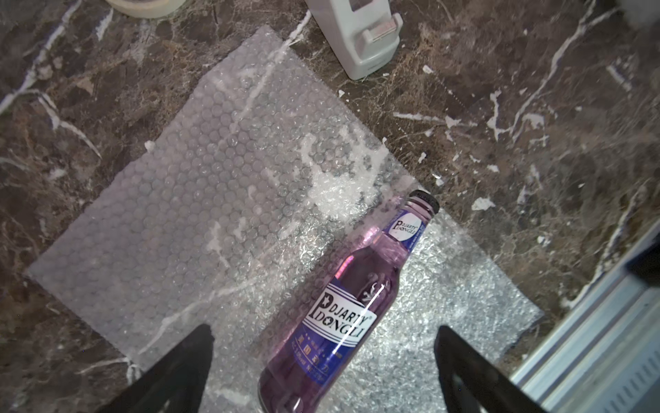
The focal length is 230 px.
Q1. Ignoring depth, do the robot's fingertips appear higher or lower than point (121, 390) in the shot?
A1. Higher

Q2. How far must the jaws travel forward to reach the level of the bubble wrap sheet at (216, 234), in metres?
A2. 0.125 m

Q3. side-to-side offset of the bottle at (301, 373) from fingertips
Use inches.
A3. 0.6 in to the left

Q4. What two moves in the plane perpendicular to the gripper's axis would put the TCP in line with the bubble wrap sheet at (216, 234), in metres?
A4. 0.101 m to the left, then 0.035 m down

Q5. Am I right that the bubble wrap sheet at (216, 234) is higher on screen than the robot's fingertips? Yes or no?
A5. Yes

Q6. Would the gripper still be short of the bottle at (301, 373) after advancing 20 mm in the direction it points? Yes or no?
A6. Yes

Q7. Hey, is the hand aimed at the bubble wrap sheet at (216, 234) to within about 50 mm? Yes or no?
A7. No

